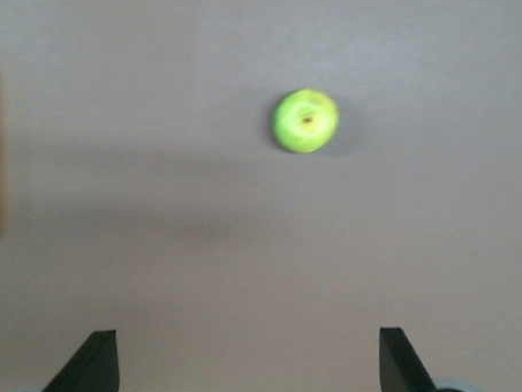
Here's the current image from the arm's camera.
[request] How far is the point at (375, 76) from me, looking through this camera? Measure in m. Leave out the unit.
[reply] 0.576
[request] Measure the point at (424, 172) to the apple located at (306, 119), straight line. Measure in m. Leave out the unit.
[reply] 0.196
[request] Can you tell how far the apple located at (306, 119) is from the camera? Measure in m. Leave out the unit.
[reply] 0.527
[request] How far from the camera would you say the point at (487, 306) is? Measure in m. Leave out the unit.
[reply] 0.643
